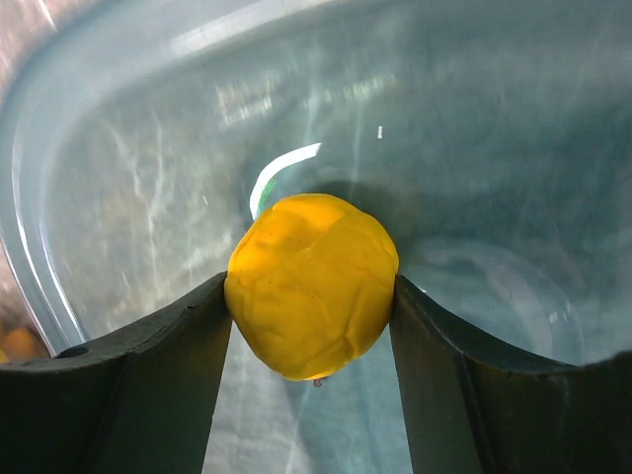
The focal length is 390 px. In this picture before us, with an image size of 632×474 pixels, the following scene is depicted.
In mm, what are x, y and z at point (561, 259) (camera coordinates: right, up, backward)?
(86, -9, -138)

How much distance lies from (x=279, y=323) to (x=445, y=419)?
0.195 ft

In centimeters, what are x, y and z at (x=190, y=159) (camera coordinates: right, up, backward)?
(-6.2, 3.5, -18.1)

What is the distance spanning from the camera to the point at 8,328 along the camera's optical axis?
30.8 cm

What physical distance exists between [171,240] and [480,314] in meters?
0.157

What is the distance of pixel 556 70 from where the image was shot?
4.59 inches

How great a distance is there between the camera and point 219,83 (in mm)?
159

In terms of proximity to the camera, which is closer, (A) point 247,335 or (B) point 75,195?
(A) point 247,335

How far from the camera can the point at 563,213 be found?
0.433ft

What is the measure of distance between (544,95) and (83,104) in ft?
0.665

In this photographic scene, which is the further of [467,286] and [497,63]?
[467,286]

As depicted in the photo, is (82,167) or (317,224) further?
(82,167)

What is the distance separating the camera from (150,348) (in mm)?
79

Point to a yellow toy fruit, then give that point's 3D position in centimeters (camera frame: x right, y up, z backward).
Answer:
[312, 284], at (-0.4, -1.6, -12.2)

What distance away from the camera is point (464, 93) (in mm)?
128

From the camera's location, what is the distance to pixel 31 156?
0.222m

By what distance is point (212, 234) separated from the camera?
0.639ft

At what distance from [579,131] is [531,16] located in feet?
0.125
